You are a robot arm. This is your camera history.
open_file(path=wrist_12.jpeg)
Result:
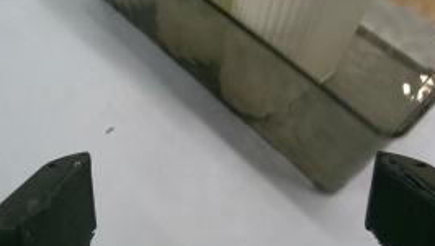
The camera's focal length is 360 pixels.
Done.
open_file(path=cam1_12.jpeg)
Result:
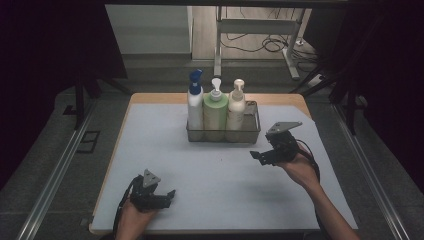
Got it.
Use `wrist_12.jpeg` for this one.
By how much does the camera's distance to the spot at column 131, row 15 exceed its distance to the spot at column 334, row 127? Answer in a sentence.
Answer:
Depth difference is 10.2 cm.
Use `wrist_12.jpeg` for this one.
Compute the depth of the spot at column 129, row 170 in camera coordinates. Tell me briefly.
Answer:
Roughly 22.6 cm.
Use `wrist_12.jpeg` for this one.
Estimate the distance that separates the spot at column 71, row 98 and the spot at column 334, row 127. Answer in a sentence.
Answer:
They're about 17.9 cm apart.
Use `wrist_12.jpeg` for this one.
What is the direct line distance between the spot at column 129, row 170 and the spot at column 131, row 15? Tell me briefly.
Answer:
Somewhere around 13.0 cm.
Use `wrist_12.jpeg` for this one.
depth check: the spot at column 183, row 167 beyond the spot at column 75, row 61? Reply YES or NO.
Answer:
NO.
